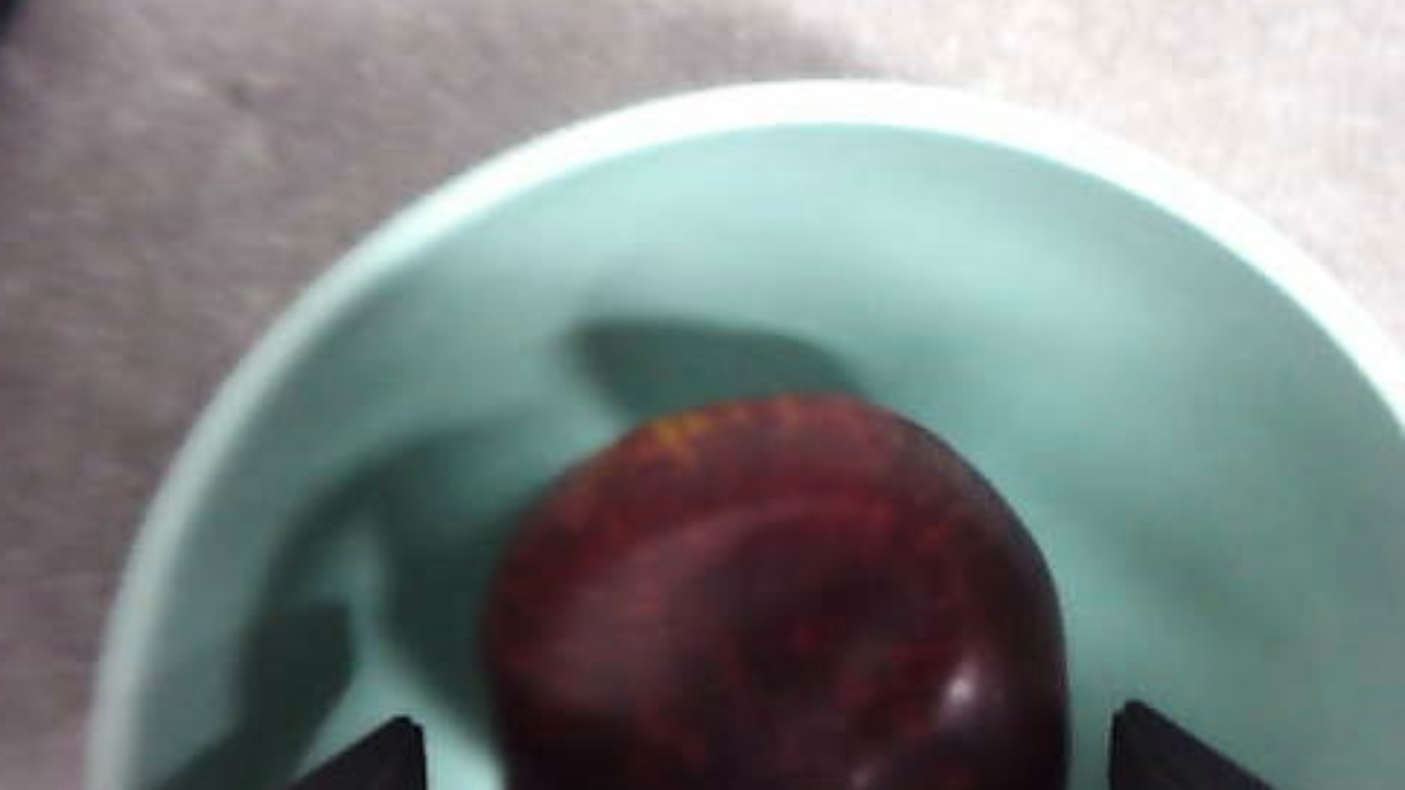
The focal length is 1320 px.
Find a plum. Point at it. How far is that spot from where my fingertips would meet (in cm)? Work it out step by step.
Where the fingertips would meet: at (784, 748), depth ≈ 12.3 cm
Plum: at (779, 724), depth ≈ 10.6 cm
Forward = object depth − fingertip depth = 10.6 − 12.3 = -1.7 cm
Right of the fingertips ≈ -0.1 cm
Down from the fingertips ≈ -0.6 cm
Straight-line distance = √(forward² + right² + down²) = √((-1.7)² + (-0.1)² + (-0.6)²) = 1.8 cm
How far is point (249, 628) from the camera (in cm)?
12.1
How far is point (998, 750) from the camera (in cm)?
10.9
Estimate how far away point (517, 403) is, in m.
0.143
